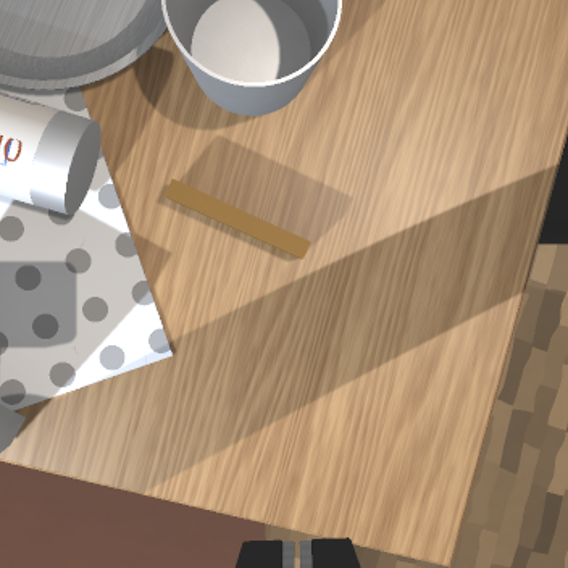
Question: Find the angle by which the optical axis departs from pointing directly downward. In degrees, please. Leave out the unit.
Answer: 4

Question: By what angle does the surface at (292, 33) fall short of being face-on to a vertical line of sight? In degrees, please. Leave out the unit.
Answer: 0

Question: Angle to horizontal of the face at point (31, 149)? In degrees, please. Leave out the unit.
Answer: 2

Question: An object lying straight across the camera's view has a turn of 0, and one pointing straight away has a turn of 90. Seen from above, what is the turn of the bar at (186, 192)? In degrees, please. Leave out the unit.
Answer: 24

